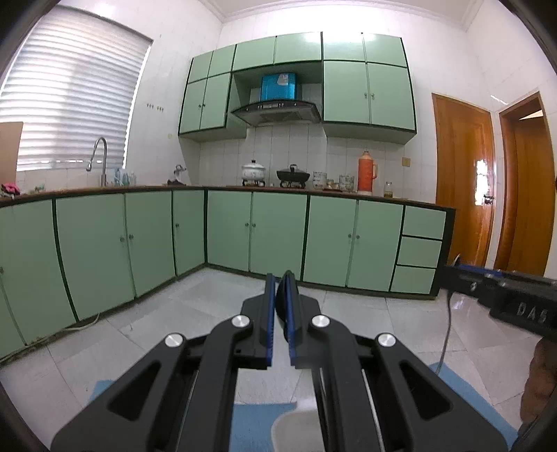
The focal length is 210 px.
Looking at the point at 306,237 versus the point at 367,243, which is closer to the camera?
the point at 367,243

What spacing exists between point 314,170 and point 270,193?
660mm

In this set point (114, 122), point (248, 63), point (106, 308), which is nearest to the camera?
point (106, 308)

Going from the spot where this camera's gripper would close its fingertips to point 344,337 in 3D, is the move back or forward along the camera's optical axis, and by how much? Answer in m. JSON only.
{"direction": "back", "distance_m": 0.062}

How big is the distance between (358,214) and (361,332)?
2.712 ft

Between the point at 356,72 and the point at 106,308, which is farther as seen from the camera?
the point at 356,72

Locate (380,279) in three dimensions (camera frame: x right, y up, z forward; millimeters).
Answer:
(788, -401, 1509)

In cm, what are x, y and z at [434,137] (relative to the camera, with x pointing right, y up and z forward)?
(158.9, 93.5, 162.3)

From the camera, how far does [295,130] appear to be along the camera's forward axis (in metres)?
2.079

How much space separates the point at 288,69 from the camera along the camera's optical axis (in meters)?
1.646

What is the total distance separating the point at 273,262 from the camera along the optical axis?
5.827ft

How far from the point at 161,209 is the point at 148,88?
4.266 ft

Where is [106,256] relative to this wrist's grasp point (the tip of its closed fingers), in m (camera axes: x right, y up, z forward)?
(-1.009, -0.128, 0.802)

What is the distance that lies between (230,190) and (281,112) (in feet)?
2.761

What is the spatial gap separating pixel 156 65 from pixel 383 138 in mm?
2380

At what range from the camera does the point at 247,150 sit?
7.472 ft

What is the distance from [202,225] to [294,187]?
909mm

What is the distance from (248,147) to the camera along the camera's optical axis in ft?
7.445

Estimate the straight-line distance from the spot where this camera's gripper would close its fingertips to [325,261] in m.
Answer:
1.556

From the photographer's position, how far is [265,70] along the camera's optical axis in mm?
1692

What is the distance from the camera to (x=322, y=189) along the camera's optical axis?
1.663 metres

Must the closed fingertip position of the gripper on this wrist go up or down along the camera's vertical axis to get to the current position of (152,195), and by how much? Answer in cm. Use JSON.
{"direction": "up", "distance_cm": 26.1}

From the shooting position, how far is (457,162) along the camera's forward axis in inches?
62.29

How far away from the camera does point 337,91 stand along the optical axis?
146.3 cm

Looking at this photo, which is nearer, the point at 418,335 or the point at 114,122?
the point at 418,335

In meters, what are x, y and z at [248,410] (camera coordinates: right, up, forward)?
(-0.040, -0.233, 0.199)

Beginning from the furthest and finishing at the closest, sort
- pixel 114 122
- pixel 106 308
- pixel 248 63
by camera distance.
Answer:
pixel 248 63
pixel 114 122
pixel 106 308
